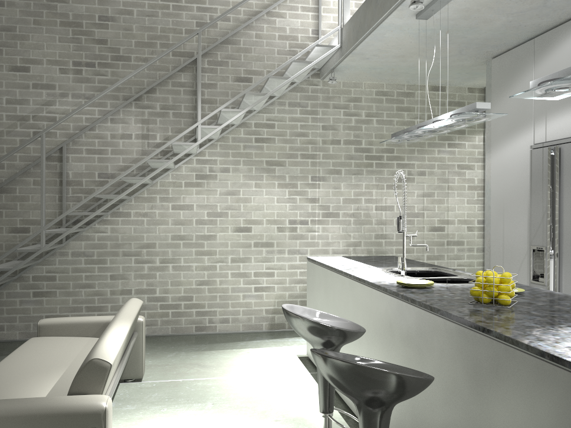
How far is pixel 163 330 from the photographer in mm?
5948

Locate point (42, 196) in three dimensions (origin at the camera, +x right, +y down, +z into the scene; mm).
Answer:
(-2259, -162, 4840)

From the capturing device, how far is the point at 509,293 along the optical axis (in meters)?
2.54

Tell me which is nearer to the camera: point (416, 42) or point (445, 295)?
point (445, 295)

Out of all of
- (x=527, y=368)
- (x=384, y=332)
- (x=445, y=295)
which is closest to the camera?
(x=527, y=368)

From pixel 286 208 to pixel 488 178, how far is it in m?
2.24

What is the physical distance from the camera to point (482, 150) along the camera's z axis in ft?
21.8

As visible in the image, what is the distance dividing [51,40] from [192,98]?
1625 mm

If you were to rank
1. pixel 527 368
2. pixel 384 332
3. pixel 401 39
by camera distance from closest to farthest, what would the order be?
pixel 527 368, pixel 384 332, pixel 401 39

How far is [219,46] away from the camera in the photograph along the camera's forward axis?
6.04 m

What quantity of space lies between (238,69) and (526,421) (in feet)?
16.7

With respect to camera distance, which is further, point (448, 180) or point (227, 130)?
point (448, 180)

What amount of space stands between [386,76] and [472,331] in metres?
4.50

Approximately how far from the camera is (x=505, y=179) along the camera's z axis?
5109mm

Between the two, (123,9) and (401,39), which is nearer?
(401,39)

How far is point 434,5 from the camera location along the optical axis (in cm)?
390

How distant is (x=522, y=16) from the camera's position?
422 cm

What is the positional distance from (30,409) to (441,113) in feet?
18.5

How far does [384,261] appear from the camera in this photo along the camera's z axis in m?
4.67

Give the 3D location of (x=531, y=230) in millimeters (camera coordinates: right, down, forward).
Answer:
(2186, 144, 4659)

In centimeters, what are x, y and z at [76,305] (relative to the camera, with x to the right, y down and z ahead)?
(-231, 101, 577)

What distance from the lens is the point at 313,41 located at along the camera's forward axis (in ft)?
20.5

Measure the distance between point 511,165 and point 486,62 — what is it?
1.19m
